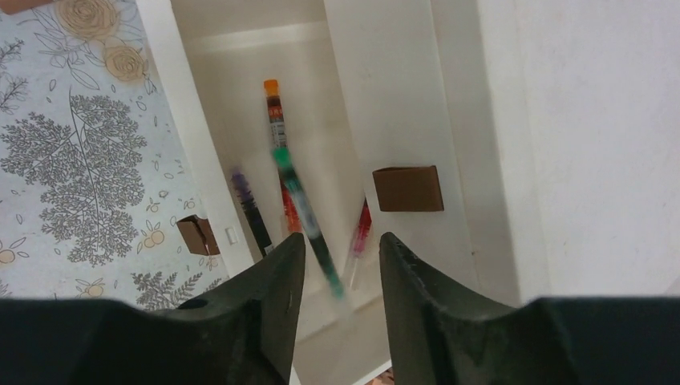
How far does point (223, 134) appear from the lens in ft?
0.756

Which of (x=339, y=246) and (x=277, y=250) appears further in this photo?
(x=339, y=246)

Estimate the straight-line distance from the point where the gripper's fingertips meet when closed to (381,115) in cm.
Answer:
6.2

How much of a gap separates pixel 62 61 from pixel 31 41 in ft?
0.064

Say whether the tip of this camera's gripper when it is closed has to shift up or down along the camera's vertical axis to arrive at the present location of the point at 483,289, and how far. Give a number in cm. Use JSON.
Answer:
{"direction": "down", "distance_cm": 2.1}

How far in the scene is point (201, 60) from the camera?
0.722 ft

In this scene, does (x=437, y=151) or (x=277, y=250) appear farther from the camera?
(x=437, y=151)

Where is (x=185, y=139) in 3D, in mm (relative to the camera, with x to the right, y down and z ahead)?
(-73, -27, 160)

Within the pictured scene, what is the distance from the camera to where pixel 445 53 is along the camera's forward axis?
126 mm

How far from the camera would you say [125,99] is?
0.273 metres

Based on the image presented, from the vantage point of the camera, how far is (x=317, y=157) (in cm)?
26.0

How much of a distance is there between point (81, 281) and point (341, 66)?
258 mm

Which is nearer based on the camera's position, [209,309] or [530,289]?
[209,309]

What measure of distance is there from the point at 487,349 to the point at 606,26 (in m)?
0.181

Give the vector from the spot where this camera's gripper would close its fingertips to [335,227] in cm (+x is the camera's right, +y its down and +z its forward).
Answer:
(-0.5, 0.6, 12.1)

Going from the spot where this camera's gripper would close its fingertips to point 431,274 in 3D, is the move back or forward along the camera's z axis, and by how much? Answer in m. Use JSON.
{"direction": "back", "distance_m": 0.055}

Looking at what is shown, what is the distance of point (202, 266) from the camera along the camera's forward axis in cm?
30.9

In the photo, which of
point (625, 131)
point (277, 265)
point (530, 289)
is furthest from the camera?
point (625, 131)

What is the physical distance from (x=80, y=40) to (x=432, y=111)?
0.274 m

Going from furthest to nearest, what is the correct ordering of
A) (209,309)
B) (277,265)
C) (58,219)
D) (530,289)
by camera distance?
(58,219) > (530,289) > (277,265) > (209,309)

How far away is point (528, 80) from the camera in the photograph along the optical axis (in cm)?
13.1

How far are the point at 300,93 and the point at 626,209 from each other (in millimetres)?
210

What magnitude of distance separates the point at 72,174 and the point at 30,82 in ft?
0.227

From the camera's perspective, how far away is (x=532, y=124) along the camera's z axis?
0.133 meters

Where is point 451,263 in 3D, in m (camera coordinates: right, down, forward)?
(0.049, 0.030, 0.157)

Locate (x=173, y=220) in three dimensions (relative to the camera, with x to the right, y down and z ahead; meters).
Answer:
(-0.146, 0.021, 0.296)

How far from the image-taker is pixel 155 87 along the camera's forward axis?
0.927 ft
